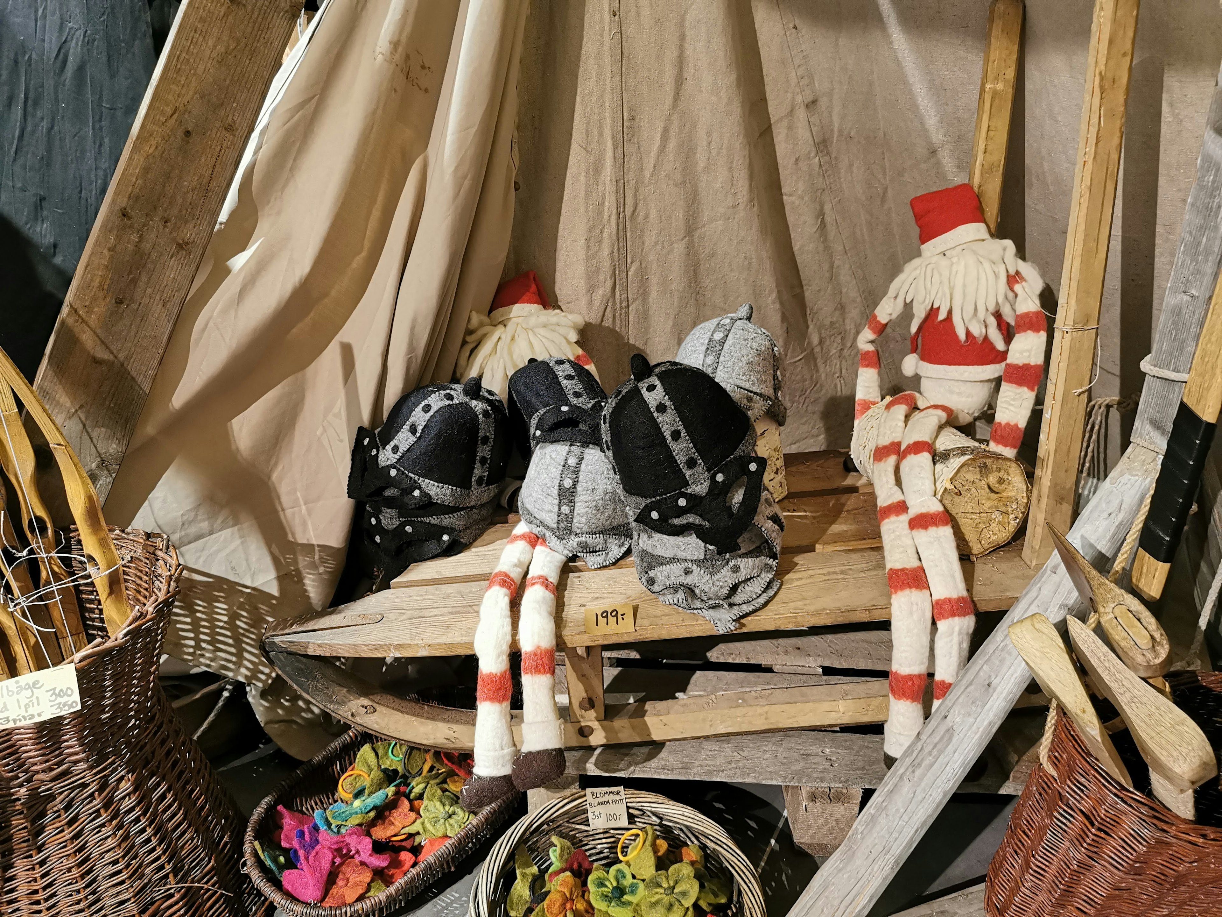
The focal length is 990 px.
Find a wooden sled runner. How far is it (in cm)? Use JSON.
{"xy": [808, 598], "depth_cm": 128.9}
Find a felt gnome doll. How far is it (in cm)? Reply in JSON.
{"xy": [952, 390], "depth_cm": 146.5}
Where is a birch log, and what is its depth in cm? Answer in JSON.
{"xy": [962, 484], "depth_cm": 133.3}
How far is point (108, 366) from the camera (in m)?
1.30
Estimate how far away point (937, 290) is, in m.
1.41
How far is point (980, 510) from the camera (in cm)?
134.6
